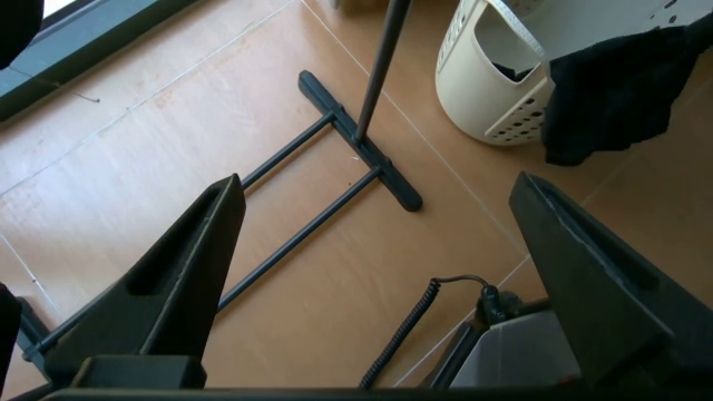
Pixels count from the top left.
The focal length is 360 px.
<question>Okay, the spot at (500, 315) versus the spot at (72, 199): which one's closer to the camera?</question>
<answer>The spot at (500, 315).</answer>
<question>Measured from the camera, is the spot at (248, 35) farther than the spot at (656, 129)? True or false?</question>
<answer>True.</answer>
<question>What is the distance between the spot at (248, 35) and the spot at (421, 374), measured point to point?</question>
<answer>About 894 millimeters.</answer>
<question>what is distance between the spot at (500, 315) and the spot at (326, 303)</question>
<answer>About 373 millimeters.</answer>
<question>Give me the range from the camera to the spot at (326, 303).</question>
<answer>About 806 millimeters.</answer>
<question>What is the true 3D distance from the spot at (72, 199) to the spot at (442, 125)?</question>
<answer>About 868 millimeters.</answer>
